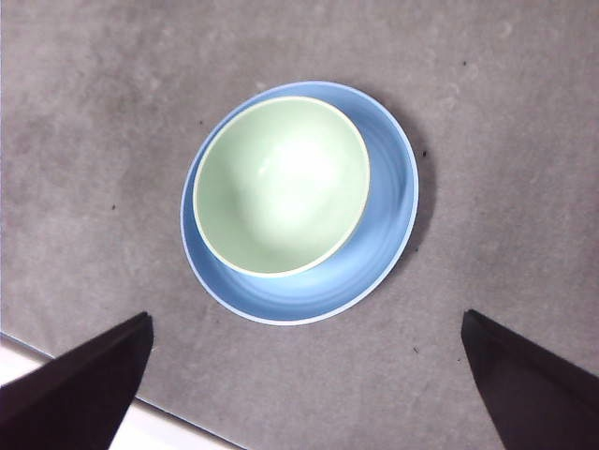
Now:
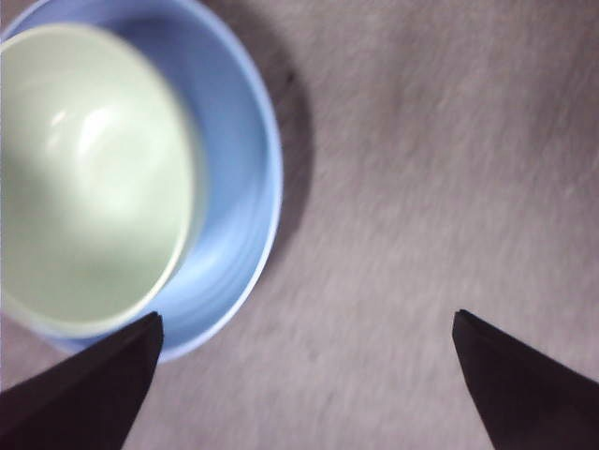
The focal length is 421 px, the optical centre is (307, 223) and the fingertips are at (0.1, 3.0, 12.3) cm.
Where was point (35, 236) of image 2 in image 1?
[229, 225]
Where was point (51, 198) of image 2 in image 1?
[245, 206]
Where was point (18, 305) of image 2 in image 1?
[211, 247]
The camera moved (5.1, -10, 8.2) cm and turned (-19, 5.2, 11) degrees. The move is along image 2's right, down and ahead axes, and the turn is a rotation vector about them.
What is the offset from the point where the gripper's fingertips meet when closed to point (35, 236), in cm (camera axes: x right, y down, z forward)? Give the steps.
In image 1: (229, 225)
Lens distortion: small
Corrected for the turn = (229, 225) rotated by (19, -5.2, -11) degrees = (171, 100)
Shift in x = 171 - 35 = 136 px
Pixels from centre = 171 - 307 = -136 px
Depth = (focal length × move right - pixels from centre × move ahead) / shift = (421 × 5.1 - (-136) × 8.2) / 136 = (2147.1 - (-1115.2)) / 136 = 3262.3 / 136 = 24.0 cm
Right of the camera = (x - centre x) × depth / focal length = (35 - 307) × 24.0 / 421 = -15.5 cm
Down from the camera = (y - centre y) × depth / focal length = (236 - 223) × 24.0 / 421 = 0.7 cm
From the fingertips = (right, down, depth) - fingertips = (-15.5, 0.7, 24.0) - (0.1, 3.0, 12.3) = (-15.6, -2.3, 11.7) cm
Between the fingers? no
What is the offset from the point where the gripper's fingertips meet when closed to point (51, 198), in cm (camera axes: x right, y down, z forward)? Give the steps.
In image 1: (245, 206)
Lens distortion: small
Corrected for the turn = (245, 206) rotated by (19, -5.2, -11) degrees = (183, 76)
Shift in x = 183 - 51 = 132 px
Pixels from centre = 183 - 307 = -124 px
Depth = (focal length × move right - pixels from centre × move ahead) / shift = (421 × 5.1 - (-124) × 8.2) / 132 = (2147.1 - (-1016.8)) / 132 = 3163.9 / 132 = 24.0 cm
Right of the camera ≈ -14.4 cm
Down from the camera ≈ -1.4 cm
From the fingertips = (right, down, depth) - fingertips = (-14.4, -1.4, 24.0) - (0.1, 3.0, 12.3) = (-14.5, -4.4, 11.7) cm
Between the fingers? no
